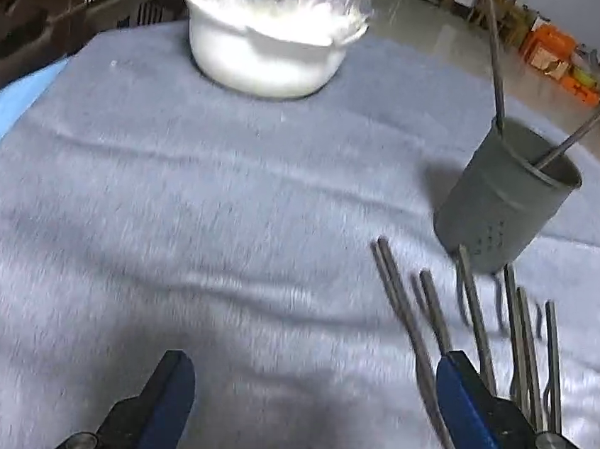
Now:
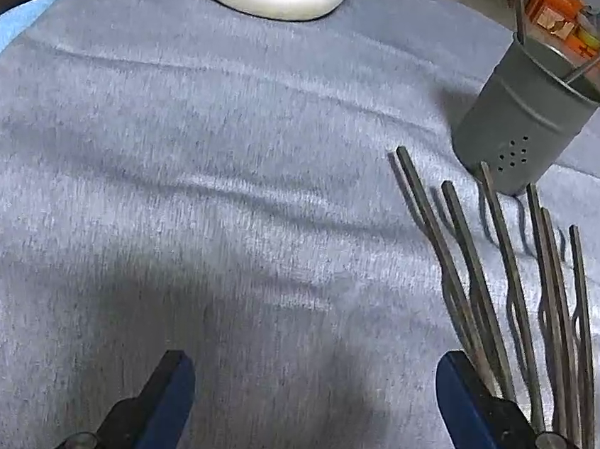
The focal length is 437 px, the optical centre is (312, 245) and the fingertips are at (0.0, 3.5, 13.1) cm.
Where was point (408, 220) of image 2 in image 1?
[386, 310]
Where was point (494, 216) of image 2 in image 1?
[470, 300]
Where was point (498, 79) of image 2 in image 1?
[477, 168]
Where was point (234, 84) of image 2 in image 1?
[225, 175]
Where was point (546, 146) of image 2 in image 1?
[522, 228]
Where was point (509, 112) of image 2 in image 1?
[486, 198]
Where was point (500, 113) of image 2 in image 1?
[478, 199]
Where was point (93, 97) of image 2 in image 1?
[92, 189]
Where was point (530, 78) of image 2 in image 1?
[505, 167]
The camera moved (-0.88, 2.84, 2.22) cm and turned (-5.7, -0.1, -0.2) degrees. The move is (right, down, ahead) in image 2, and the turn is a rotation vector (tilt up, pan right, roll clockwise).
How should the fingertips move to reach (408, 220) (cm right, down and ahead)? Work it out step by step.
In image 1: (386, 310)
Lens distortion: small
Corrected for the turn = (386, 310) rotated by (5.7, 0.1, 0.2) degrees = (386, 266)
Shift in y = 266 - 220 = 46 px
Pixels from centre = 266 - 245 = 21 px
Depth = (focal length · move down - pixels from centre · move ahead) / shift = (437 · 2.84 - 21 · 2.22) / 46 = (1241.08 - 46.62) / 46 = 1194.46 / 46 = 26.0 cm
Right of the camera = (x - centre x) · depth / focal length = (408 - 312) · 26.0 / 437 = 5.7 cm
Down from the camera = (y - centre y) · depth / focal length = (220 - 245) · 26.0 / 437 = -1.5 cm
From the fingertips = (right, down, depth) - fingertips = (5.7, -1.5, 26.0) - (0.0, 3.5, 13.1) = (5.7, -5.0, 12.9) cm
Between the fingers? no
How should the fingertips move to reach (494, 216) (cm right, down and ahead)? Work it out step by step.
In image 1: (470, 300)
Lens distortion: too large to triangulate
Depth ≈ 26.5 cm
Right of the camera ≈ 11.8 cm
Down from the camera ≈ -1.9 cm
From the fingertips = (right, down, depth) - fingertips = (11.8, -1.9, 26.5) - (0.0, 3.5, 13.1) = (11.8, -5.4, 13.4) cm
Between the fingers? no
